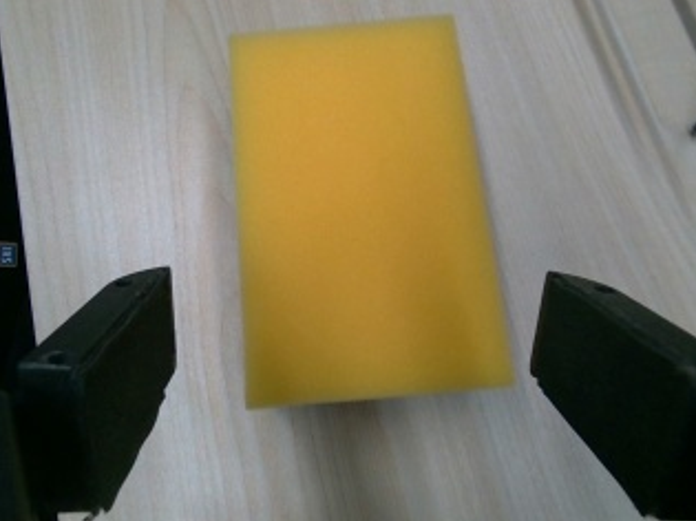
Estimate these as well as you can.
Work out how far pixel (x=38, y=195) is from the camera's viewpoint.
=> 16.4 cm
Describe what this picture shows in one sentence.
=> A yellow rectangular block that looks like a sponge sits on a light wood-grain surface, with two black gripper fingers at the sides of the view.
Depth to pixel (x=160, y=332), please.
=> 8.3 cm
From the viewpoint of this shot, is the sponge seen at (x=367, y=201) under 7.2 cm away?
=> No
Tell me how far into the scene pixel (x=619, y=115) sits, measured from the camera.
=> 17.9 cm
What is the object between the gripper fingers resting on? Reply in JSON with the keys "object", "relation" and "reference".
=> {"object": "yellow block", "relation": "on", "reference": "light wood-grain surface"}
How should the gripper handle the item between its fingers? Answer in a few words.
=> Squeeze gently from both sides.
